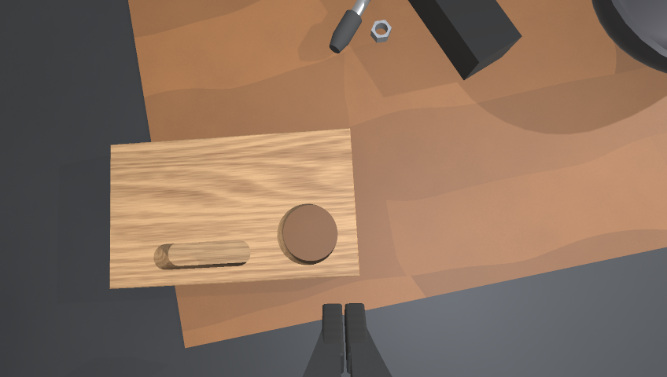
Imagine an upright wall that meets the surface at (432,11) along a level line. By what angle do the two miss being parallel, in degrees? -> approximately 0°
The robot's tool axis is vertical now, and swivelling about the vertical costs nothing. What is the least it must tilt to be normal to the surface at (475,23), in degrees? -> approximately 0°
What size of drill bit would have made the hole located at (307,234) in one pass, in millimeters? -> approximately 30 millimetres
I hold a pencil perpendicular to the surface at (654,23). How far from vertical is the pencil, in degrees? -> approximately 0°
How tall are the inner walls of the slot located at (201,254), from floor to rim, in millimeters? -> approximately 12 millimetres
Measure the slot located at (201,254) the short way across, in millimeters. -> approximately 13 millimetres
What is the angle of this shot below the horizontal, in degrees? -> approximately 84°
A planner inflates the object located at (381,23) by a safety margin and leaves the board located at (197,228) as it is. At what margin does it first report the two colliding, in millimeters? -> approximately 54 millimetres
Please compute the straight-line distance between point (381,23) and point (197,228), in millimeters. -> approximately 145 millimetres
